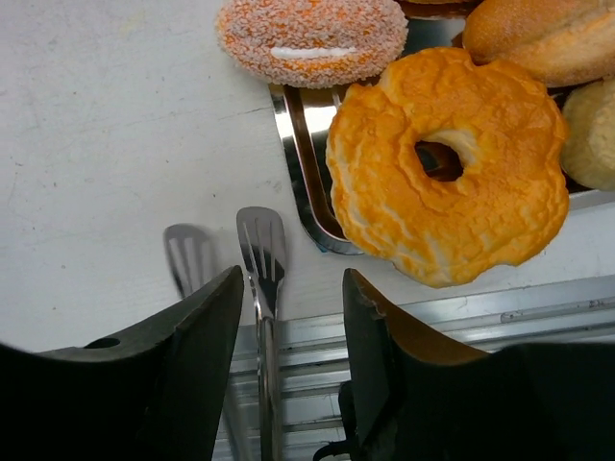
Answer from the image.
To get to the pinkish sugared round bun, must the ridged pastry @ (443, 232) move right or left in the picture?
Answer:
left
Is the ridged pastry thinner than 3 in across? (Y/N)
Answer:
N
In this photo, which way must the pinkish sugared round bun travel vertically to reach the ridged pastry: up or down?
Answer:
down
